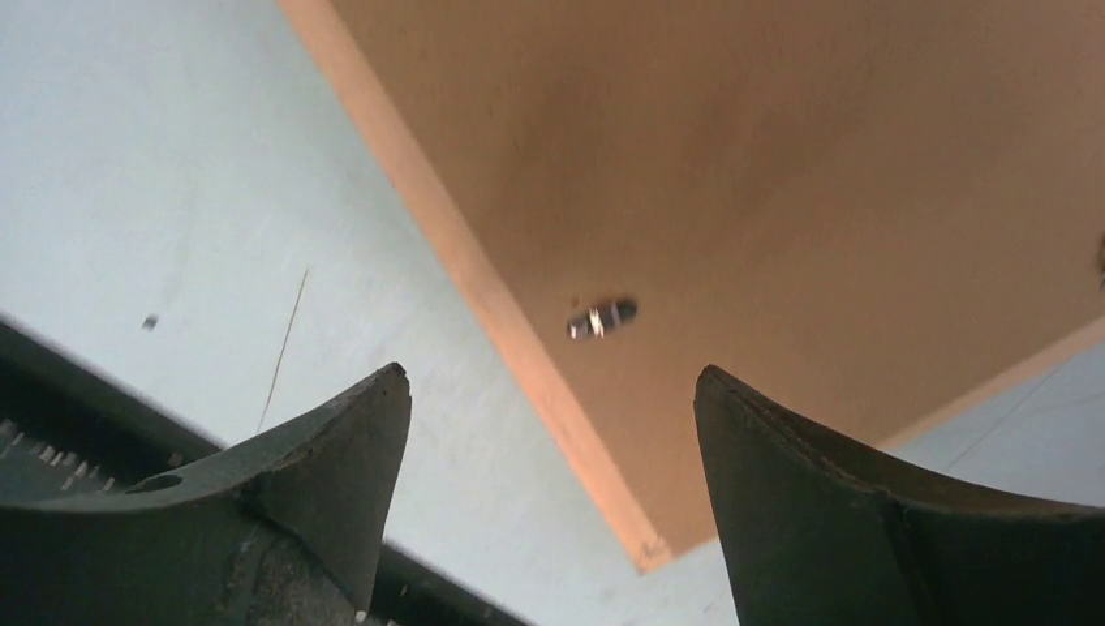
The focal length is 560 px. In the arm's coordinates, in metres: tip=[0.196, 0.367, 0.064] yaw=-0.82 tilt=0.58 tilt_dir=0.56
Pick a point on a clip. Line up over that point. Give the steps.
Clip: at (602, 316)
Spot straight below the gripper: (538, 329)
Gap right in the image ≈ 0.021 m
Gap up in the image ≈ 0.004 m
Image right, in the arm's axes = (cos(yaw), sin(yaw)) = (cos(-0.82), sin(-0.82)) = (0.682, -0.731)
Image up, in the arm's axes = (-sin(yaw), cos(yaw)) = (0.731, 0.682)
Move = gap right * image right + gap up * image up = 0.021 * (0.682, -0.731) + 0.004 * (0.731, 0.682) = (0.017, -0.013) m
Target = tip + move = (0.196, 0.367) + (0.017, -0.013) = (0.213, 0.354) m
Distance to move = sqrt(0.017^2 + (-0.013)^2) = 0.021 m
Lined up before moving (within 0.02 m)? 0.021 >= 0.02, so no
